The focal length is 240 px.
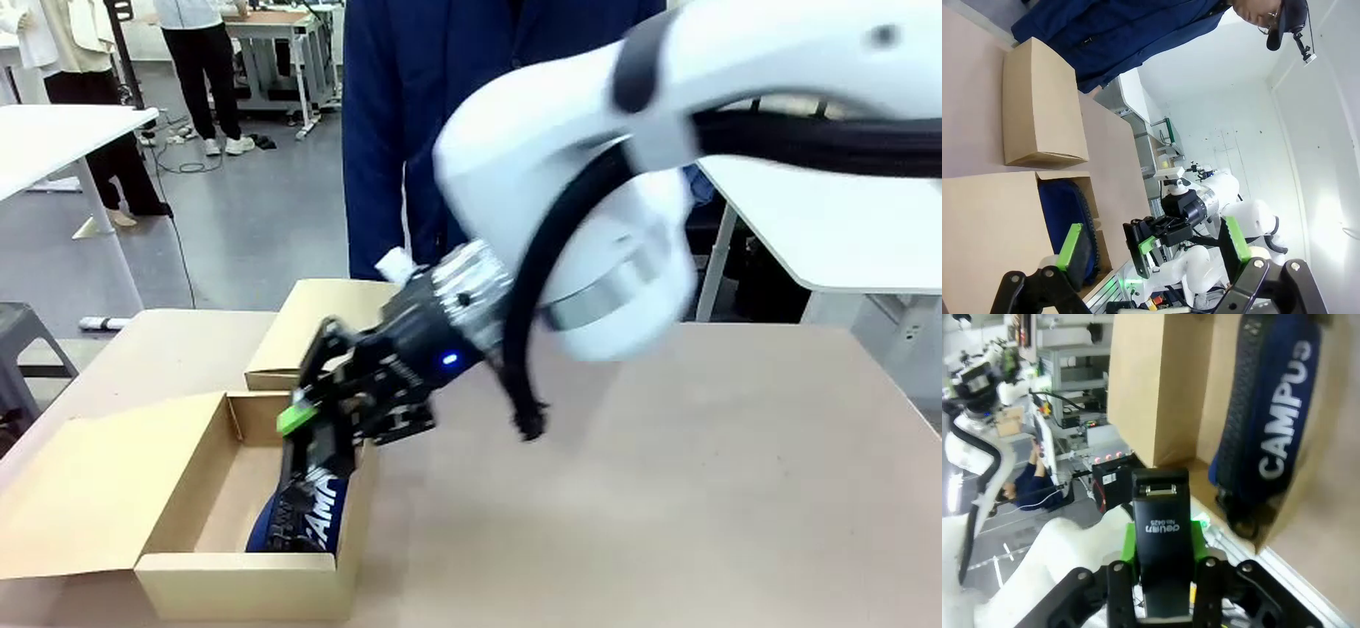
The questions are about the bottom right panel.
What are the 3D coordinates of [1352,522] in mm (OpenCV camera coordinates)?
(217, 50, 184)

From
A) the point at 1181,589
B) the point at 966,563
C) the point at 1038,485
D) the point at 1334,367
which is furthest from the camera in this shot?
the point at 1038,485

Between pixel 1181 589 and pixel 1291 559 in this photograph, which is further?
pixel 1291 559

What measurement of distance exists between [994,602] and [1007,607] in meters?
0.03

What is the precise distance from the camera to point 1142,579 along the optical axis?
124 mm

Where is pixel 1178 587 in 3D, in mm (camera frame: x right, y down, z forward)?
(15, 65, 125)

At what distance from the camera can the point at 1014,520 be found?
3.17m

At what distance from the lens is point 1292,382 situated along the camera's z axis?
167 millimetres

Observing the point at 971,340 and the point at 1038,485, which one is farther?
the point at 971,340

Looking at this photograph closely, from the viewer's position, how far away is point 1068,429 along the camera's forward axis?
1999 mm

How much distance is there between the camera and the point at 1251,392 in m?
0.17

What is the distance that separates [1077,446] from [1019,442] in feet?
11.75

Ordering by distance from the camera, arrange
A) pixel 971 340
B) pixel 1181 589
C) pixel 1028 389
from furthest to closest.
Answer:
1. pixel 971 340
2. pixel 1028 389
3. pixel 1181 589

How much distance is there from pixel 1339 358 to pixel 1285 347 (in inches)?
2.95

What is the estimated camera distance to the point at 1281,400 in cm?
17.3

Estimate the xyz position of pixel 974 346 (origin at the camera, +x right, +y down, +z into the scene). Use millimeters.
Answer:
(-3794, -2764, 3458)

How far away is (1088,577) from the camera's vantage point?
4.17 inches

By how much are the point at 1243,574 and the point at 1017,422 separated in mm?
2891

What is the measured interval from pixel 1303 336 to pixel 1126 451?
7.265 ft

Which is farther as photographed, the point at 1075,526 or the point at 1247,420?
the point at 1075,526

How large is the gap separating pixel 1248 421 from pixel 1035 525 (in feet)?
11.79

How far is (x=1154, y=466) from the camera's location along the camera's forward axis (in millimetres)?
328

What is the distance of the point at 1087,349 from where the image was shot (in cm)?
160.8
